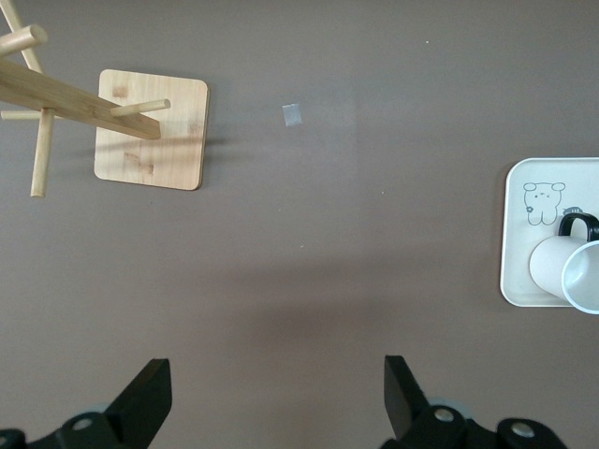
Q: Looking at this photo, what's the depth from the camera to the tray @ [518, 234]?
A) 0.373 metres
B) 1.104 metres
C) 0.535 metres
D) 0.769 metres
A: C
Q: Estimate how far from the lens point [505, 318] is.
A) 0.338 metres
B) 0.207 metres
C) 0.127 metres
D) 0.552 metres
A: D
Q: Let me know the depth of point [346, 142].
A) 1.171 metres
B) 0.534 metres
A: B
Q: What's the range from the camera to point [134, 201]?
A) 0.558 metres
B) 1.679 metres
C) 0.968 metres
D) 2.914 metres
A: A
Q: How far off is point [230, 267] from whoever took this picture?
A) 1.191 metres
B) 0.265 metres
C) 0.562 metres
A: C
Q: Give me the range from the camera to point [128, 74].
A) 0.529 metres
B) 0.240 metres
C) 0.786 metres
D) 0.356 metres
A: A
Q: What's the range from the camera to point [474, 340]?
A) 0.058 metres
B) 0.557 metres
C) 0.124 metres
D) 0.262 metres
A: B
